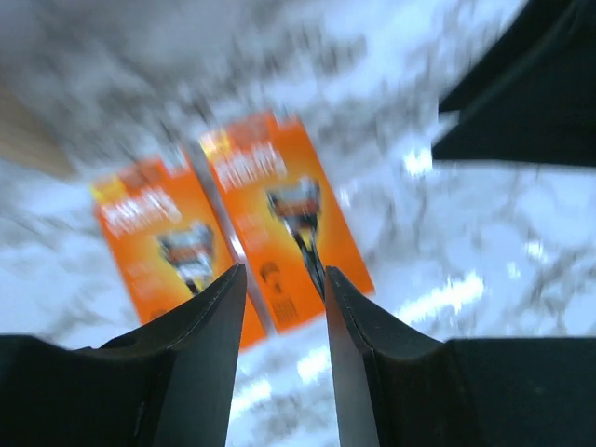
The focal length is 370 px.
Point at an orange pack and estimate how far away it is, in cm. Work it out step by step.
Location: (160, 227)
Edges: (113, 254), (214, 212)
Apparent size = sqrt((214 - 113)^2 + (254 - 212)^2) = 109 px
True size: about 9.9 cm
Distance from the camera = focal length * true size / apparent size = 370 * 9.9 / 109 = 33.6 cm
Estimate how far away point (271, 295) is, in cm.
33.6
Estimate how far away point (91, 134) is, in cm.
36.6
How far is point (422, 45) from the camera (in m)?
0.389
